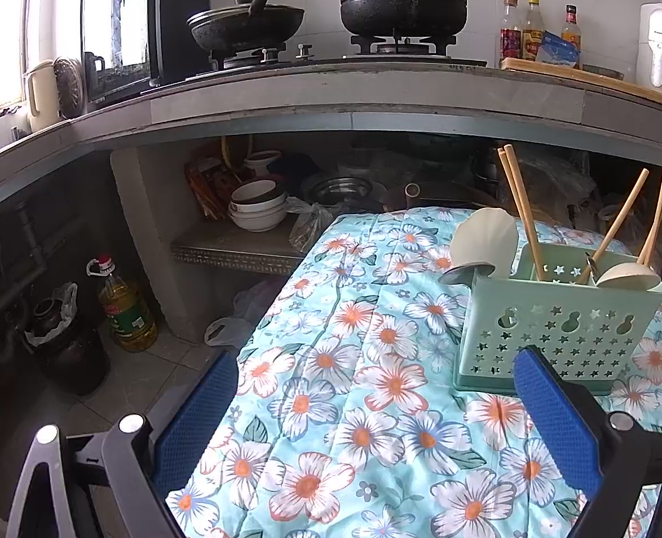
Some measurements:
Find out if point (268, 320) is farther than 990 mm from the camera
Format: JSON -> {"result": false}
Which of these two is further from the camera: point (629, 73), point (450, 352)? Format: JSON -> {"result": "point (629, 73)"}
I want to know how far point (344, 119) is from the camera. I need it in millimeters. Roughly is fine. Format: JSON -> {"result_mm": 545}
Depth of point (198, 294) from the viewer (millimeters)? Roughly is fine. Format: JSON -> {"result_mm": 1051}
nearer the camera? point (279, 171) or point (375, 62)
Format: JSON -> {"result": "point (375, 62)"}
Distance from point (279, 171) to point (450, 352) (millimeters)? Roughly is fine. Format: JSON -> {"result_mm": 854}
